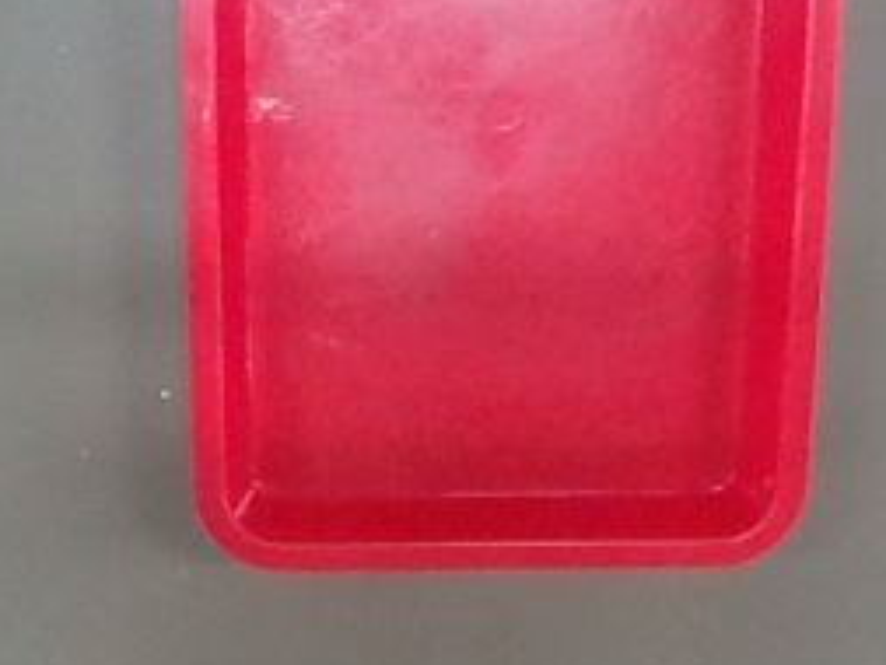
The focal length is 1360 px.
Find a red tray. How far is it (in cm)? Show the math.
Location: (509, 12)
Edge pixels: (190, 164), (828, 164)
Size in pixels = 828 - 190 = 638 px
Actual size ≈ 26.3 cm
Depth = focal length · actual size / size in pixels = 1360 · 26.3 / 638 = 56.1 cm
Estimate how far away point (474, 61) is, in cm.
56.9
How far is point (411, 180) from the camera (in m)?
0.58
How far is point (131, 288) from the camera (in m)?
0.59
